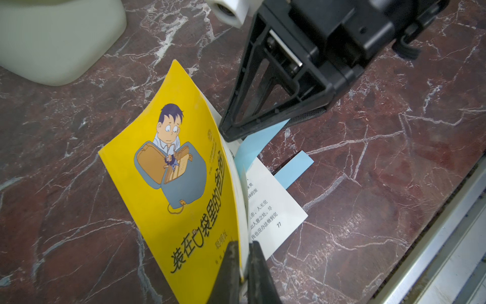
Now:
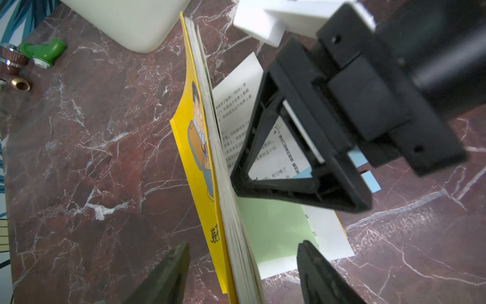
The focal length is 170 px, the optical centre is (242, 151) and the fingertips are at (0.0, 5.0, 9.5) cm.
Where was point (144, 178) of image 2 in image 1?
[45, 231]
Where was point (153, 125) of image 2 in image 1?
[64, 162]
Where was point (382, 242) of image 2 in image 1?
[315, 229]
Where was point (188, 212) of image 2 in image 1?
[113, 259]
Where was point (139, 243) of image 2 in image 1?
out of view
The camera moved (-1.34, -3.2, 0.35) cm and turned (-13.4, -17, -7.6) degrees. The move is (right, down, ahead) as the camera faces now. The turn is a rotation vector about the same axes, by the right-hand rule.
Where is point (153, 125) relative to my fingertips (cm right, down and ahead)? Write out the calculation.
Match in image 1: (64, 162)
Lens distortion: small, but non-square pixels can throw off triangulation
Estimated depth ≈ 26.3 cm
Right of the camera ≈ -13.7 cm
Down from the camera ≈ -3.8 cm
Offset = (right, down, depth) - fingertips = (-13.7, -3.8, 26.3) - (0.0, 5.0, 9.5) = (-13.7, -8.8, 16.8) cm
Would closing now pinch that exact spot? no
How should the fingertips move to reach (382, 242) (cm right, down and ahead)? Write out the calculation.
Match in image 1: (315, 229)
Lens distortion: small
Without the rotation = (315, 229) rotated by (13.4, 17, 7.6) degrees = (365, 207)
Disparity in y = 207 - 242 = -35 px
Pixels from centre = 207 - 151 = 56 px
Depth = (focal length · move down - pixels from centre · move ahead) / disparity = (170 · (-3.2) - 56 · 0.35) / (-35) = (-544 - 19.6) / (-35) = -563.6 / (-35) = 16.1 cm
Right of the camera ≈ 13.2 cm
Down from the camera ≈ 8.1 cm
Offset = (right, down, depth) - fingertips = (13.2, 8.1, 16.1) - (0.0, 5.0, 9.5) = (13.2, 3.1, 6.6) cm
Would closing now pinch that exact spot? no
